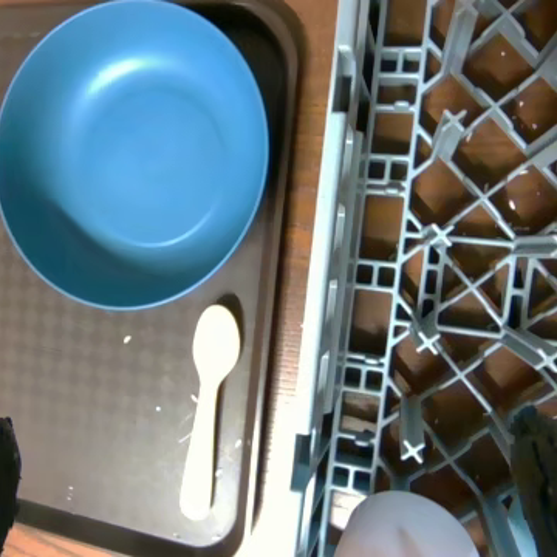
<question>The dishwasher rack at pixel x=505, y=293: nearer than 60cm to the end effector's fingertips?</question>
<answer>Yes.</answer>
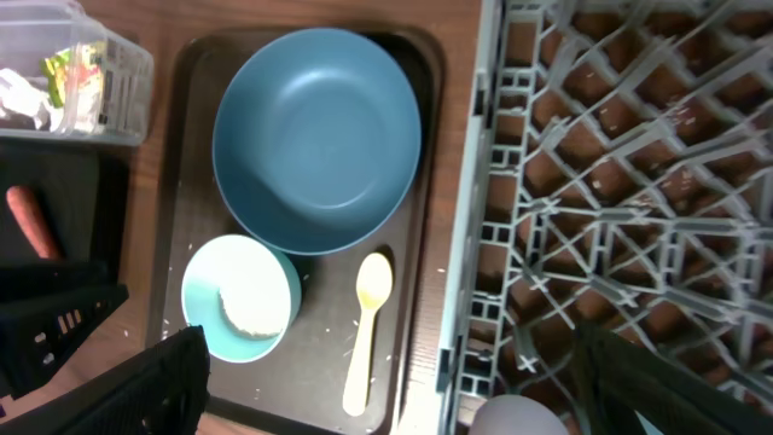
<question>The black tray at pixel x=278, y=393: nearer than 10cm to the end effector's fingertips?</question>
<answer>No.</answer>
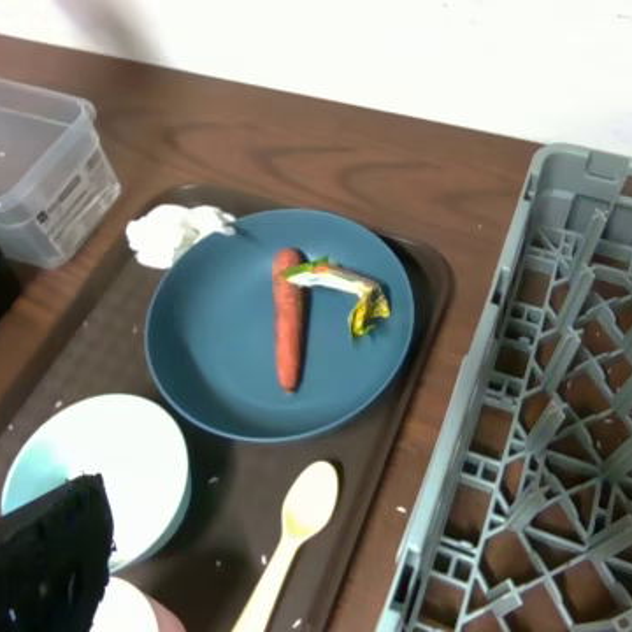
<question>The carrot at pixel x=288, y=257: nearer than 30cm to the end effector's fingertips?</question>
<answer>No.</answer>
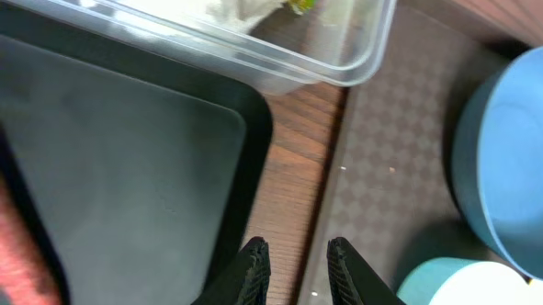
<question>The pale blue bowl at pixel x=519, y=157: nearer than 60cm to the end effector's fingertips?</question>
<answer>Yes.</answer>
